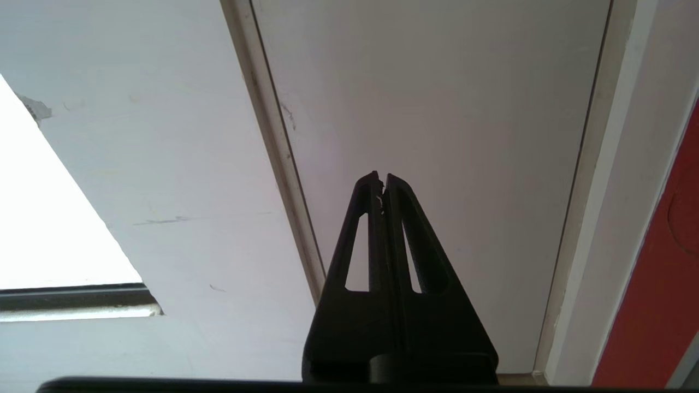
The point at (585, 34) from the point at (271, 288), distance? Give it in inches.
roughly 29.7in
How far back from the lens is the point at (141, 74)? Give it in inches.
I'd say 22.5in.
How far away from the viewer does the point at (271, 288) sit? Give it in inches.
Looks like 32.2in.
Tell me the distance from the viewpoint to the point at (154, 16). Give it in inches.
Around 20.6in.
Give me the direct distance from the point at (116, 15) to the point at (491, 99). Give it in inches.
Around 23.3in.
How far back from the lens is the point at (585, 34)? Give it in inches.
Roughly 20.4in.
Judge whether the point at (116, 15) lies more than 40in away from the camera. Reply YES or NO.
NO
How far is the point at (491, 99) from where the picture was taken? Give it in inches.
22.8in.
